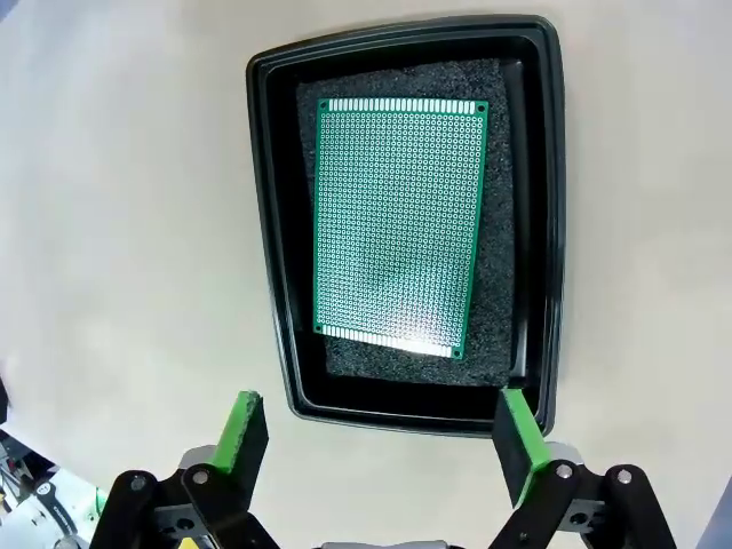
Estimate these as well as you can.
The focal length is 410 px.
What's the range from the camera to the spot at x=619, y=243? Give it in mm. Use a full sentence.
From where the picture was taken, the spot at x=619, y=243 is about 168 mm away.
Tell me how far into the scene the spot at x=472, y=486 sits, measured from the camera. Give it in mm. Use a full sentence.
In camera coordinates, the spot at x=472, y=486 has a depth of 232 mm.
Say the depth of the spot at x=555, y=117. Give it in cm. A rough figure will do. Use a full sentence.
The camera sees the spot at x=555, y=117 at a depth of 14 cm.
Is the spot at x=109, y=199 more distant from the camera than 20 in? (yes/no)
No.
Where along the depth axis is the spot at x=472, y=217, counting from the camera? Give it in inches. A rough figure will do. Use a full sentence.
The camera is separated from the spot at x=472, y=217 by 7 in.
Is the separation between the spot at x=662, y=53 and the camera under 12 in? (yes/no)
Yes.
